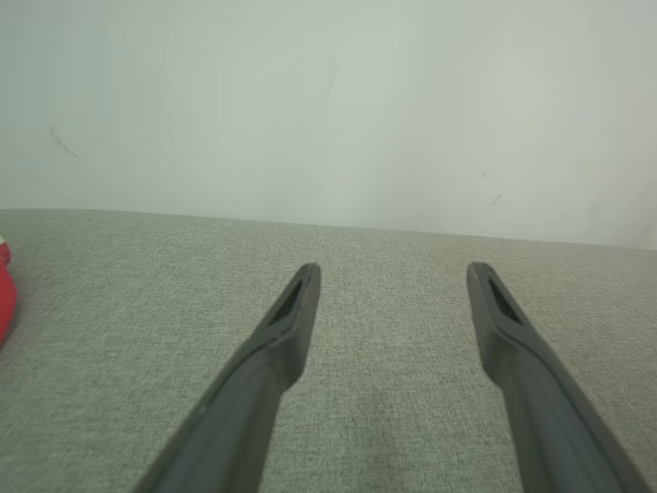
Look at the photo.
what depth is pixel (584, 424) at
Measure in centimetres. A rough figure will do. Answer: 5
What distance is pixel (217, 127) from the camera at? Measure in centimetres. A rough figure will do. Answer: 47
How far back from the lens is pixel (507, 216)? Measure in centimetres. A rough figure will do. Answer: 53
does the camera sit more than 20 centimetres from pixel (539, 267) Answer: yes
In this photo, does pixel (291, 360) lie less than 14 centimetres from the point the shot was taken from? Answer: yes
